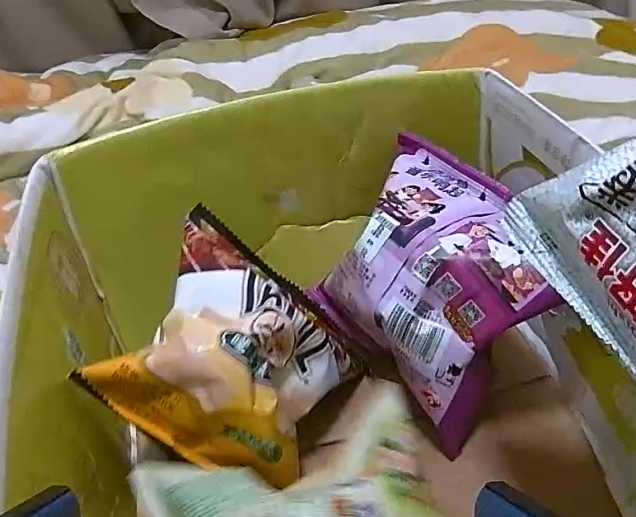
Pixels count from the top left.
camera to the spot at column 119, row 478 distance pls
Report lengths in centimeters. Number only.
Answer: 25.1
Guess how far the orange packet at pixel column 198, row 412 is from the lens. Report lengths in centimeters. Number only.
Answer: 22.8
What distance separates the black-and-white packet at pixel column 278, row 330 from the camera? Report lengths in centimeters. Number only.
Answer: 24.3
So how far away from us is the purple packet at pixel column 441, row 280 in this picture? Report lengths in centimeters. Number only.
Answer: 25.6
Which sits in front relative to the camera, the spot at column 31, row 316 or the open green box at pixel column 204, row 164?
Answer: spot at column 31, row 316
